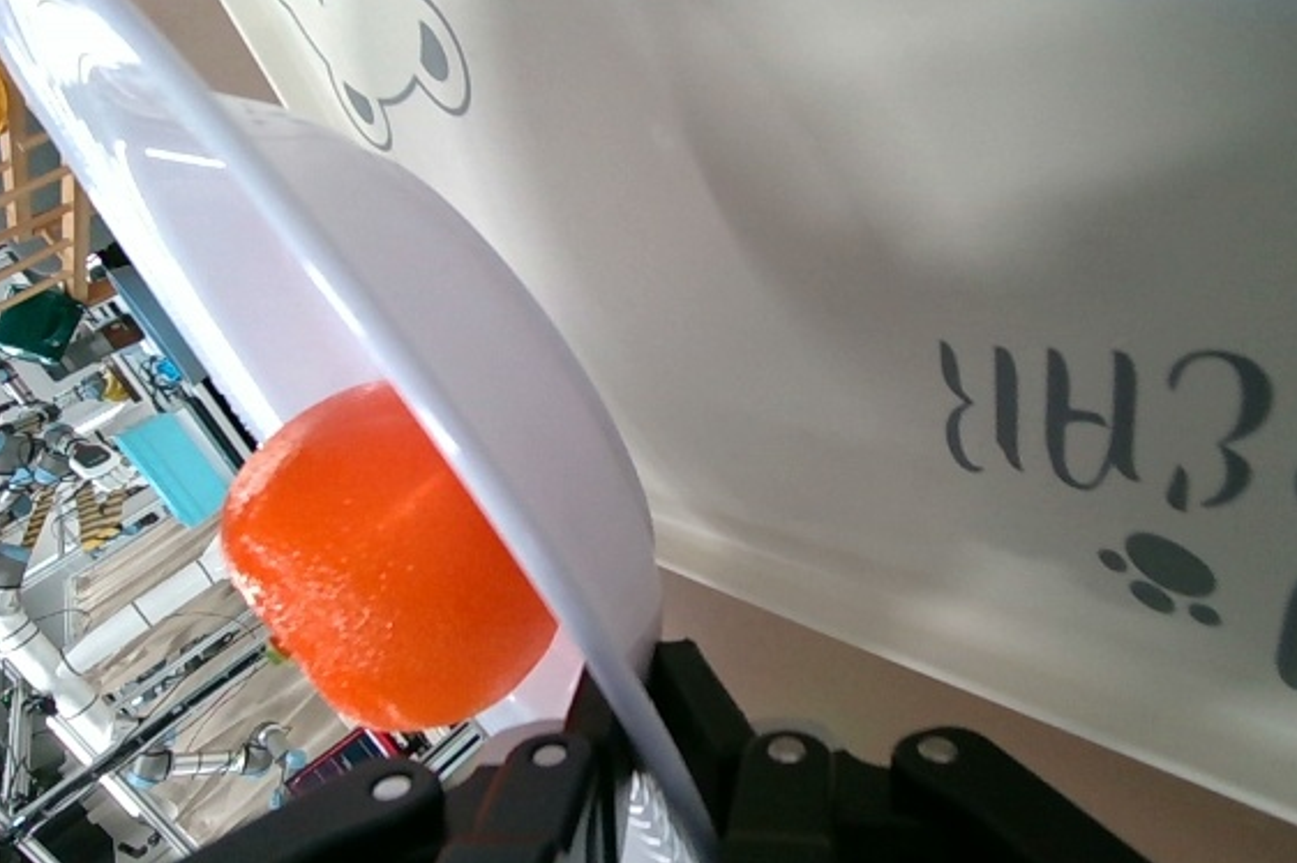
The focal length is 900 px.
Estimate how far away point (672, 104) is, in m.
0.180
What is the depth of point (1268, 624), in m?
0.143
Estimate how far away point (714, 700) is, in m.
0.133
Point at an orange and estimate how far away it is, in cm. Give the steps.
Position in the image: (370, 561)
Endpoints: (276, 433), (478, 712)
Apparent size = √((478 − 276)² + (712 − 433)²) = 344 px
True size ≈ 6.9 cm
Depth = focal length × true size / apparent size = 900 × 6.9 / 344 = 18.1 cm
